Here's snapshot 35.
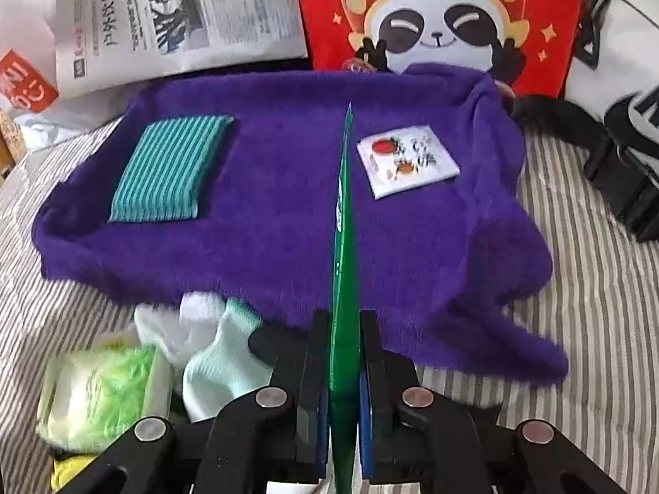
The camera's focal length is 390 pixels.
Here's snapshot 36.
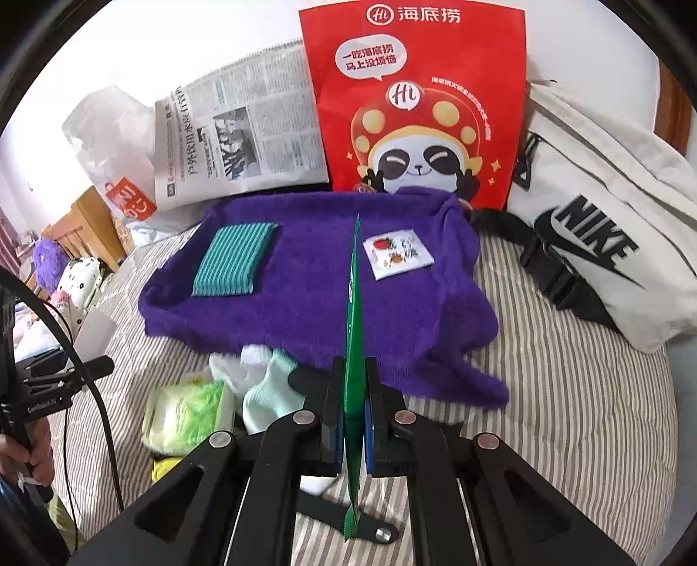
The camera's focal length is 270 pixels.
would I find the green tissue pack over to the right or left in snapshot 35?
left
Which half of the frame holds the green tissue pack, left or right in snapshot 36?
left
